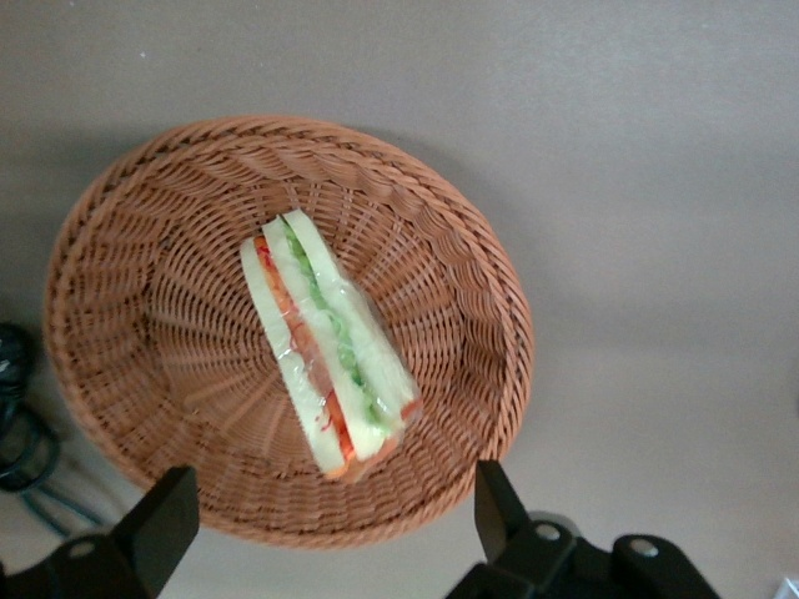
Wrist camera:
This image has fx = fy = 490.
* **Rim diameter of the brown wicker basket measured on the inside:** 27.1 centimetres
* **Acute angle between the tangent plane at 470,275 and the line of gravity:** 27°
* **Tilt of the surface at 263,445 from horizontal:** 3°
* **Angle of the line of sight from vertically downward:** 23°
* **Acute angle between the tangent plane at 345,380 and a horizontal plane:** 53°
